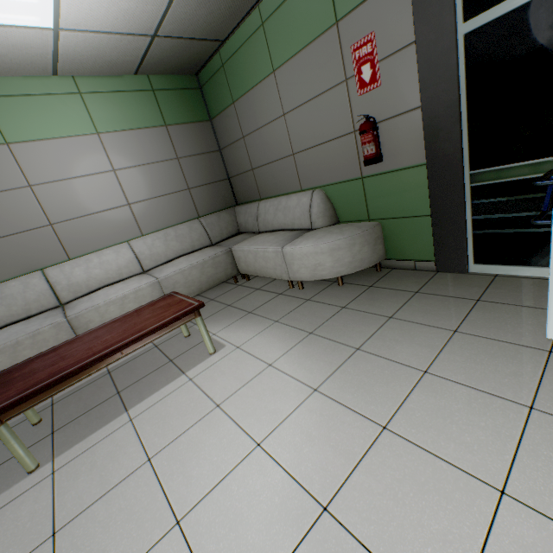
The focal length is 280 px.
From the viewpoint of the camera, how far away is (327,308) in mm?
2883

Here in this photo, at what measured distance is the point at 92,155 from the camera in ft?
12.6

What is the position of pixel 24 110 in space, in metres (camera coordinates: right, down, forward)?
(-3.07, -2.03, 3.37)

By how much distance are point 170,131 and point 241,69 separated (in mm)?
1456

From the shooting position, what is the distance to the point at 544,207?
1668 millimetres

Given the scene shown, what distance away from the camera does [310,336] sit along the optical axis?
2.47 metres

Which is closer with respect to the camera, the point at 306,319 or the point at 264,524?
the point at 264,524

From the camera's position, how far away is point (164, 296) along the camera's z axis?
9.78ft

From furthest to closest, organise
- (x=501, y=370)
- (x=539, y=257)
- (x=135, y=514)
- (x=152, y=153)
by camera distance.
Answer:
(x=152, y=153)
(x=539, y=257)
(x=501, y=370)
(x=135, y=514)

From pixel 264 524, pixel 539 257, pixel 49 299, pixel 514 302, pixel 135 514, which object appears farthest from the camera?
pixel 49 299

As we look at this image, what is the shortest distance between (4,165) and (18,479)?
11.2 ft

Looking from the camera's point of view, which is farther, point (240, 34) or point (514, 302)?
point (240, 34)

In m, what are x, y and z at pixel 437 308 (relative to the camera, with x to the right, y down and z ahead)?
(1.37, 0.27, 2.35)

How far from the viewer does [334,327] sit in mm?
2512

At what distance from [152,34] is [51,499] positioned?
4.46m

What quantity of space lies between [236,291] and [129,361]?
1659 millimetres

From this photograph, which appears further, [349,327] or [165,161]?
[165,161]

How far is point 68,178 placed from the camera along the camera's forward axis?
3.69 meters

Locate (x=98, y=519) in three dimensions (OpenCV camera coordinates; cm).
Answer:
(-92, 126, 143)

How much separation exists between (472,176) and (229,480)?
296cm

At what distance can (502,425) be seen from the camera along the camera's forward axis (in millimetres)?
1325

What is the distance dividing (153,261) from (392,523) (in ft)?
13.3

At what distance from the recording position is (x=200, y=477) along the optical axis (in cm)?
150
